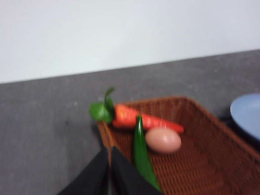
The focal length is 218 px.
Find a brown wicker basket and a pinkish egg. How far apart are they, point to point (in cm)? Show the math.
Brown wicker basket: pixel (192, 177), depth ≈ 33.0 cm
Pinkish egg: pixel (163, 139), depth ≈ 35.5 cm
Offset in the image plane ≈ 6.5 cm
Depth offset = 35.5 - 33.0 = 2.5 cm
Straight-line distance = sqrt(offset in the image plane^2 + depth offset^2) = sqrt(6.5^2 + 2.5^2) = 7.0 cm
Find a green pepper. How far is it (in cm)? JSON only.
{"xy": [143, 154], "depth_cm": 33.7}
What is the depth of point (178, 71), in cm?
71.9
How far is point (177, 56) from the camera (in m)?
0.804
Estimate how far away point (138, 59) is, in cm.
77.2
